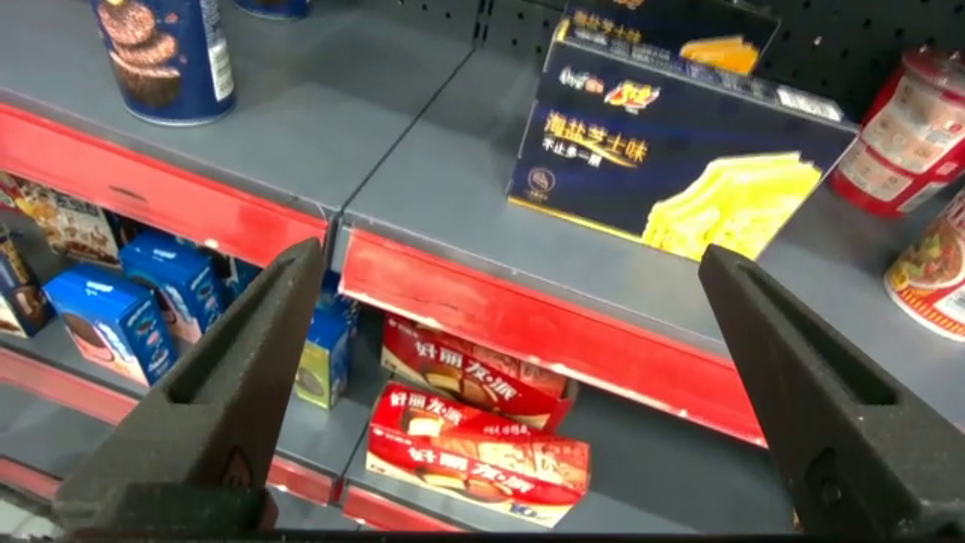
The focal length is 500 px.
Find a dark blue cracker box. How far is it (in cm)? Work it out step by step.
Location: (169, 266)
Endpoints: (157, 296), (206, 256)
Apparent size = sqrt((206 - 157)**2 + (296 - 256)**2) = 63 px
Actual size ~ 7.3 cm
Distance = focal length * actual size / apparent size = 500 * 7.3 / 63 = 57.9 cm
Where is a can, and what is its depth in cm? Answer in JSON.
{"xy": [162, 35], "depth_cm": 27.7}
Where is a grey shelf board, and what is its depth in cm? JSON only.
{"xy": [343, 70], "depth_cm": 40.7}
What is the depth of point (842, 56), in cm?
45.8
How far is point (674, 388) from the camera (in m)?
0.288
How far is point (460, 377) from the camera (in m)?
0.643
